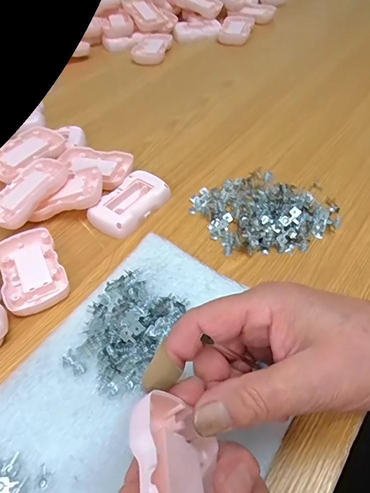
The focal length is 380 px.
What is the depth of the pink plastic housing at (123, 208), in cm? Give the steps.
Endpoints: (99, 230), (159, 177)
True size ≈ 8.5 cm
Size in pixels = √((159 - 99)² + (230 - 177)²) = 80 px
Distance = focal length × true size / size in pixels = 380 × 8.5 / 80 = 40.4 cm
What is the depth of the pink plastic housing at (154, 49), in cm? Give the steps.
Endpoints: (132, 48), (170, 47)
True size ≈ 6.4 cm
Size in pixels = √((170 - 132)² + (48 - 47)²) = 38 px
Distance = focal length × true size / size in pixels = 380 × 6.4 / 38 = 64.0 cm
